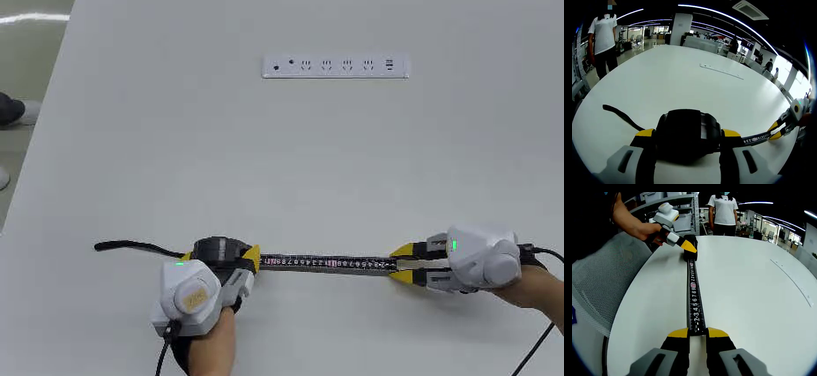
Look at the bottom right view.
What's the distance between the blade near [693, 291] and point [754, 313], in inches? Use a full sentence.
Measured point to point, the blade near [693, 291] and point [754, 313] are 5.1 inches apart.
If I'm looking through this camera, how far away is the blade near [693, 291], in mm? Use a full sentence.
The blade near [693, 291] is at a depth of 182 millimetres.
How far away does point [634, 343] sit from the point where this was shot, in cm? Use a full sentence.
Point [634, 343] is at a depth of 10.7 centimetres.
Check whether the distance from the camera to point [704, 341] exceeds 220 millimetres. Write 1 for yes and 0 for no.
0
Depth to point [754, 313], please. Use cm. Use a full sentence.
Relative to the camera, point [754, 313] sits at a depth of 13.9 centimetres.
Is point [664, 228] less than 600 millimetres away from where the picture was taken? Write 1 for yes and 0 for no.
1
